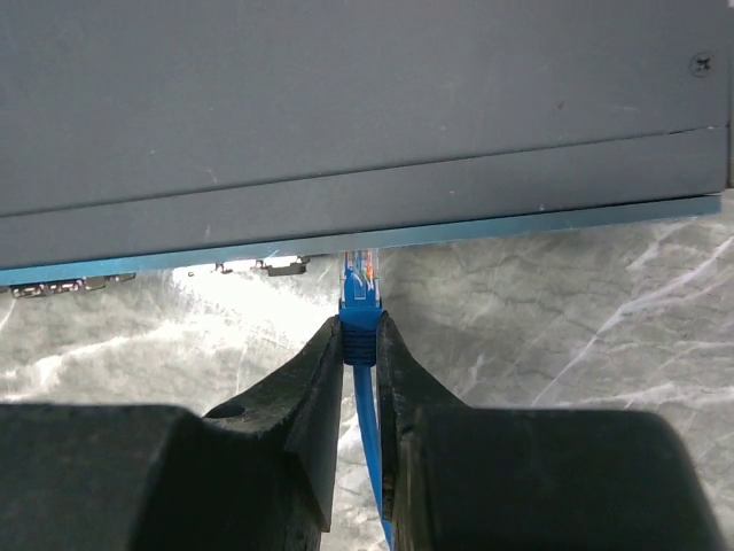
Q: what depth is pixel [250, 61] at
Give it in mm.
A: That's 117 mm.
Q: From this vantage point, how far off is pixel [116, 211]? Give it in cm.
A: The camera is 12.9 cm from pixel [116, 211].
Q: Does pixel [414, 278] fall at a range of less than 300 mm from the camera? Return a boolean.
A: True
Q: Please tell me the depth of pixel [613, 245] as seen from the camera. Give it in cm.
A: Its depth is about 15.4 cm.
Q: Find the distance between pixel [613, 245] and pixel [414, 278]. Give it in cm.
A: Best guess: 6.9 cm.
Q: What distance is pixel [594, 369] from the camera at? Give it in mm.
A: The depth is 161 mm.
